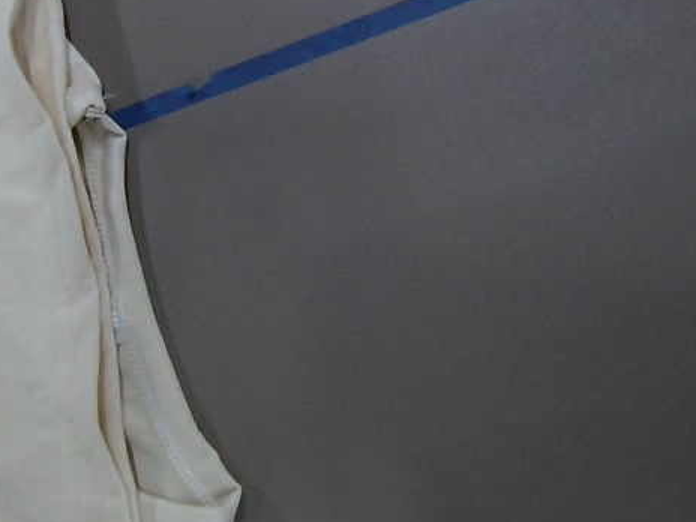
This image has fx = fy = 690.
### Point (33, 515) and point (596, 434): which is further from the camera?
point (33, 515)

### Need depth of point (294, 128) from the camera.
274 millimetres

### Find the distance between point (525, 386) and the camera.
240 millimetres

